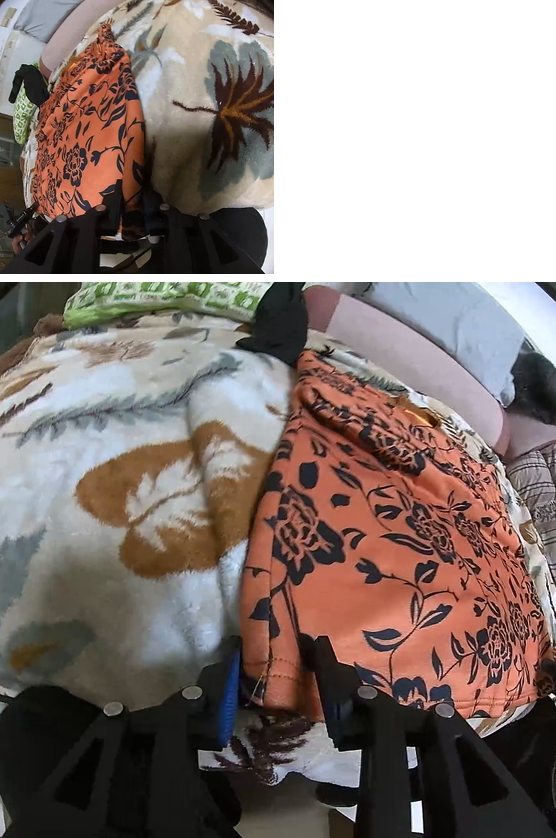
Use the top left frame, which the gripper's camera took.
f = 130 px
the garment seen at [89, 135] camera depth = 0.173 m
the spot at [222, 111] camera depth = 0.084 m
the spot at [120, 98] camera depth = 0.158 m
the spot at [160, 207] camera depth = 0.073 m
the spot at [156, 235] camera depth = 0.062 m
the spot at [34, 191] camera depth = 0.328 m
